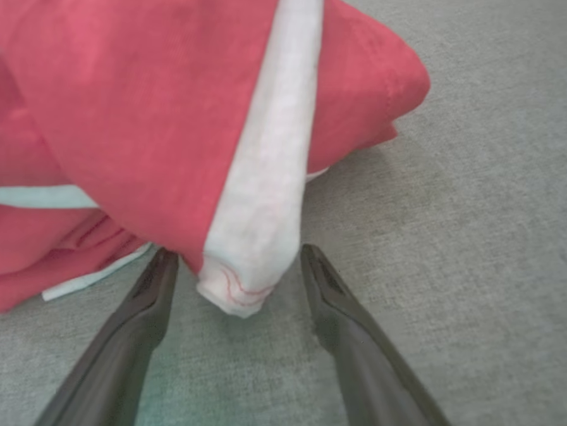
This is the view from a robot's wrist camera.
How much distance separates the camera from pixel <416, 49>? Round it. 0.19 metres
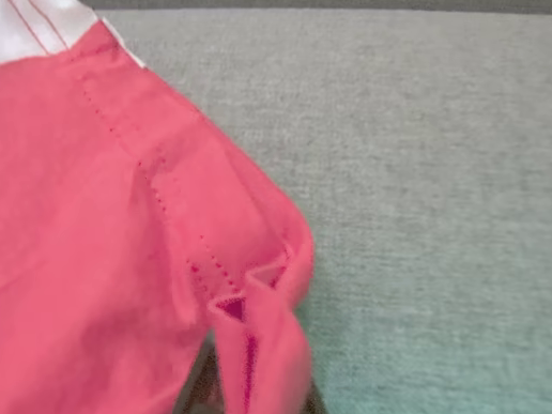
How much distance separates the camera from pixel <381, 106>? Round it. 0.14 metres
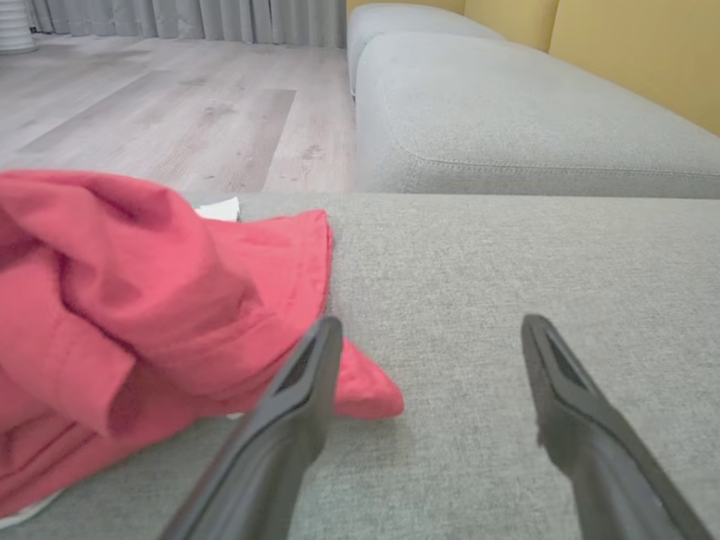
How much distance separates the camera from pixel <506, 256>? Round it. 0.25 metres
